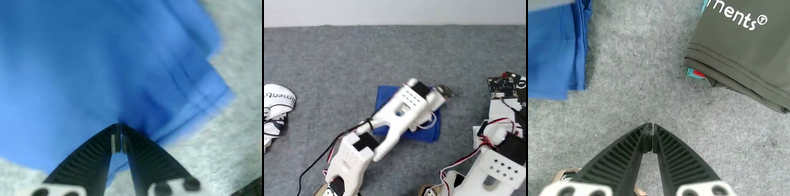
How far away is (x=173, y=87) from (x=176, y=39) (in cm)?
3.4

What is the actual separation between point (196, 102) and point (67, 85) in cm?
9.6

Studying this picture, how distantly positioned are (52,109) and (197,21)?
0.118m

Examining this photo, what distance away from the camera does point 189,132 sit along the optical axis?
172mm

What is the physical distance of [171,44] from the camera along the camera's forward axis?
0.119 metres

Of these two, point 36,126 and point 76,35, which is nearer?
point 76,35

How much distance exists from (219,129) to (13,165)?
20.6 cm

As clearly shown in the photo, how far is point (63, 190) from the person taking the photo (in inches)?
2.83

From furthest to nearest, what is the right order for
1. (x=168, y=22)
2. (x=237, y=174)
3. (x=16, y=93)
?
1. (x=237, y=174)
2. (x=16, y=93)
3. (x=168, y=22)

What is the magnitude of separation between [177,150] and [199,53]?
0.333ft

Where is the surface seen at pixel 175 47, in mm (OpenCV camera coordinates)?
(29, -33, 120)

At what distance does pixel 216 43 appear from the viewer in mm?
130

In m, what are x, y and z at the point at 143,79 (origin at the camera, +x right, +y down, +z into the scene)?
(0.009, -0.014, 0.130)

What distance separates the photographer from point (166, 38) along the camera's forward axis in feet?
0.384

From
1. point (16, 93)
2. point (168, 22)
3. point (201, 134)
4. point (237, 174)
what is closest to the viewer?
point (168, 22)

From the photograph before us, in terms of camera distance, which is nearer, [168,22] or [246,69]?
[168,22]

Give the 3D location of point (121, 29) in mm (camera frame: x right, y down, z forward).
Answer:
(-5, -42, 113)

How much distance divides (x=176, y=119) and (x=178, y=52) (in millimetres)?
56

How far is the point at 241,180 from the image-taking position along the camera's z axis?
212 millimetres

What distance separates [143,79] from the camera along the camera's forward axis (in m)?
0.130

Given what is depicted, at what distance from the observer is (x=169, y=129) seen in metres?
0.154

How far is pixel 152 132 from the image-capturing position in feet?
0.508

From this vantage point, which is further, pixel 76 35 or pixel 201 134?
pixel 201 134
